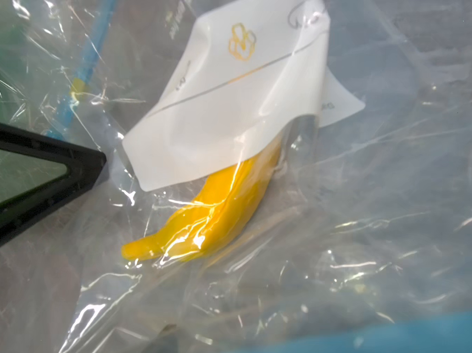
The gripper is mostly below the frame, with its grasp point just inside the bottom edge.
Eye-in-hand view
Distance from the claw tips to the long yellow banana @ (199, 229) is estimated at 5.4 centimetres.
